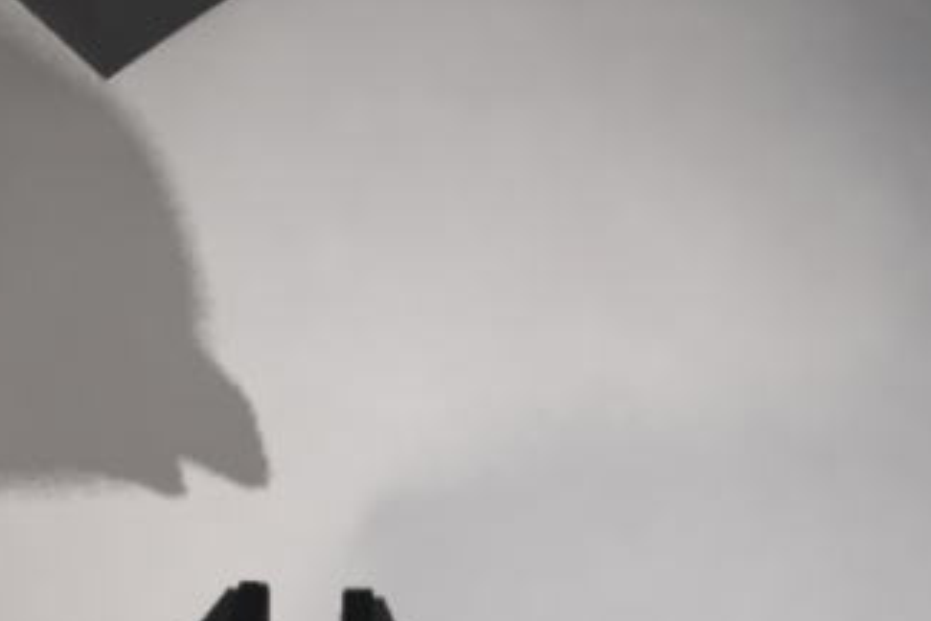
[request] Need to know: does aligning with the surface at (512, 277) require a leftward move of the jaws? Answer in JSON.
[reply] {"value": false}
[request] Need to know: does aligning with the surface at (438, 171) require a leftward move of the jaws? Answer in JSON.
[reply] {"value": false}
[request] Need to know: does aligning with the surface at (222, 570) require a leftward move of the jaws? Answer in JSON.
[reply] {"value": true}
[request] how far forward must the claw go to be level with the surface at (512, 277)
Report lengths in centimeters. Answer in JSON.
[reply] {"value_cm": 9.3}
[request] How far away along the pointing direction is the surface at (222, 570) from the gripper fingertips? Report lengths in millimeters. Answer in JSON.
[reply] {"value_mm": 27}
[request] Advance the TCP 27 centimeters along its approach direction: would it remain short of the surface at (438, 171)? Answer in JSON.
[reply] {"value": false}
